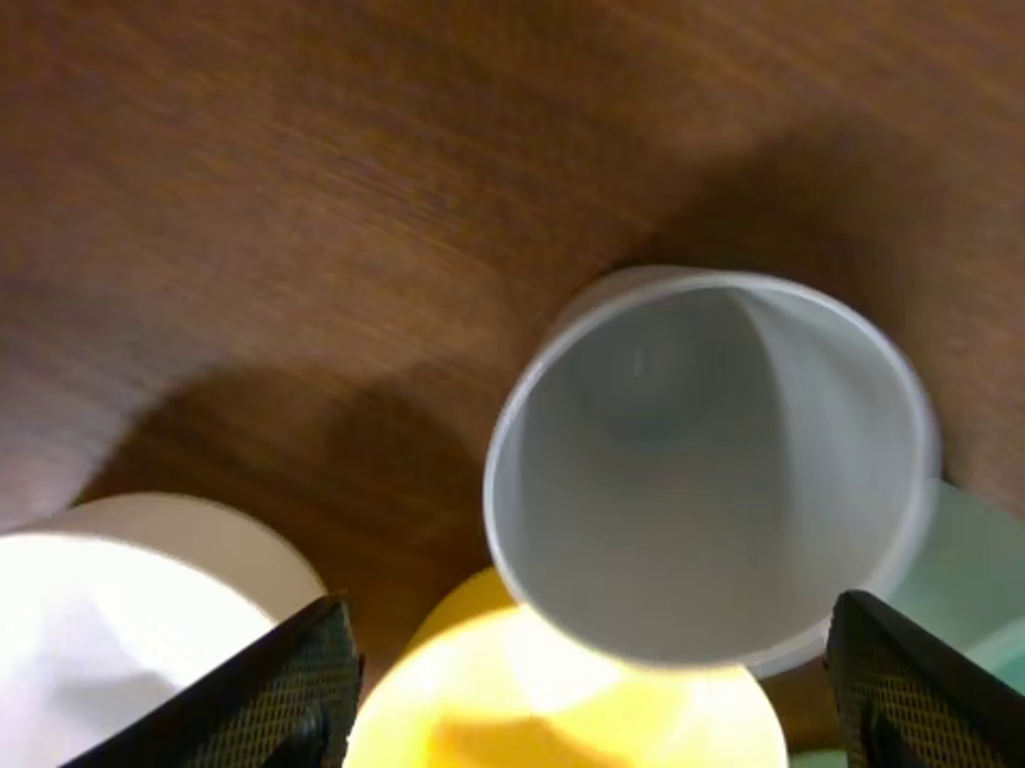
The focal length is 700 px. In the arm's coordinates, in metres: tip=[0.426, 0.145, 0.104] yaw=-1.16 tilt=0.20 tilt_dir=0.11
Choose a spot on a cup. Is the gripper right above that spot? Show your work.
Cup: at (714, 451)
Going straight down, the gripper lands at: (574, 406)
Error right in the image ≈ 0.037 m
Error up in the image ≈ -0.008 m
Image right, in the arm's axes = (cos(yaw), sin(yaw)) = (cos(-1.16), sin(-1.16)) = (0.399, -0.917)
Image up, in the arm's axes = (-sin(yaw), cos(yaw)) = (0.917, 0.399)
Move = error right × image right + error up × image up = 0.037 × (0.399, -0.917) + (-0.008) × (0.917, 0.399) = (0.007, -0.037) m
Target = tip + move = (0.426, 0.145) + (0.007, -0.037) = (0.433, 0.108) m
Distance to move = √(0.007² + (-0.037)²) = 0.038 m
Lined up (within 0.02 m)? 0.038 ≥ 0.02, so no
